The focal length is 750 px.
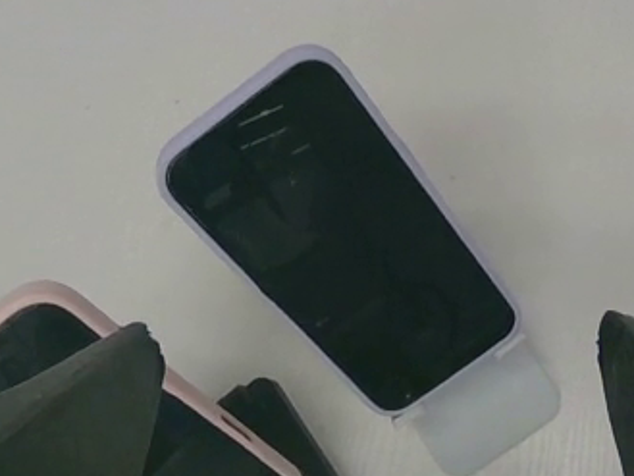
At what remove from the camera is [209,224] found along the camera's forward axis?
25.9cm

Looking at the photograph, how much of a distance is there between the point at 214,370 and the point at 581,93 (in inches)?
9.74

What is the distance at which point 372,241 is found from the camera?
0.893 feet

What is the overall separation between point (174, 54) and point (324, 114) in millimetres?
292

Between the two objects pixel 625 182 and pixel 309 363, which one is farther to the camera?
pixel 309 363

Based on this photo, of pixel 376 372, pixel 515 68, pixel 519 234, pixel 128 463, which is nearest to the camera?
pixel 128 463

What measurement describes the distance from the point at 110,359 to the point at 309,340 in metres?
0.166

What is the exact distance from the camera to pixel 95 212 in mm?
486

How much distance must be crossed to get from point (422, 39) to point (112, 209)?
0.714 ft

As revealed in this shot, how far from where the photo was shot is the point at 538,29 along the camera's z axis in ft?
1.356

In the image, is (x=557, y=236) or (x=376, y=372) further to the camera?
(x=557, y=236)

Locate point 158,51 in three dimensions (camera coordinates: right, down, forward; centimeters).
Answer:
(-10.5, -12.6, 51.8)

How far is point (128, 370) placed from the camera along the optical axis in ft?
0.439

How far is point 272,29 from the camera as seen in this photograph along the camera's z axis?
0.486m

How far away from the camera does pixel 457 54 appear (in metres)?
0.428

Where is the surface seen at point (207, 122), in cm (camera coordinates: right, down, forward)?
(-3.5, -3.7, 24.6)

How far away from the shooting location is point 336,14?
1.547ft

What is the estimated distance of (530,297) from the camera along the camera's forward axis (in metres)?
0.362

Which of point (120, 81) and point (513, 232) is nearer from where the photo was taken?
point (513, 232)

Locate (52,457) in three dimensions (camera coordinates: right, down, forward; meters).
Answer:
(-0.035, 0.030, 0.104)

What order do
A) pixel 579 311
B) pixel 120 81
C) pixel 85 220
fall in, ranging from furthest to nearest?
1. pixel 120 81
2. pixel 85 220
3. pixel 579 311

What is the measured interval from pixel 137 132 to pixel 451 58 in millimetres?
208

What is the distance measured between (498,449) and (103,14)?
408 millimetres
